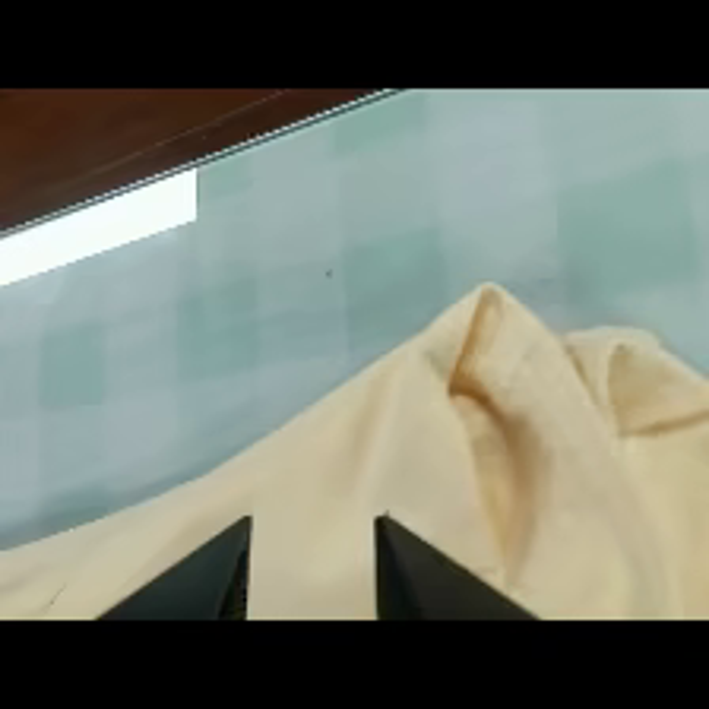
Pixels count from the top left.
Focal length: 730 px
What's nearer the camera in this picture, the point at (39, 276) or the point at (574, 438)? Answer: The point at (574, 438), it seems.
i need the depth for the point at (106, 314) Answer: Its depth is about 32.0 cm.
What's the straight distance from the point at (185, 314) over to the point at (39, 276)? Answer: Around 9.1 cm, point to point.
What's the camera's distance to the point at (441, 381)? Answer: 23.5 cm, roughly.
What depth would a depth sensor at the camera report for the point at (185, 314)? Answer: Approximately 30.0 cm.
Distance of the point at (106, 314) relative to the point at (302, 444)? Answer: About 11.7 cm, straight-line.
Which is further into the scene, the point at (302, 444) or the point at (381, 552)? Answer: It's the point at (302, 444).
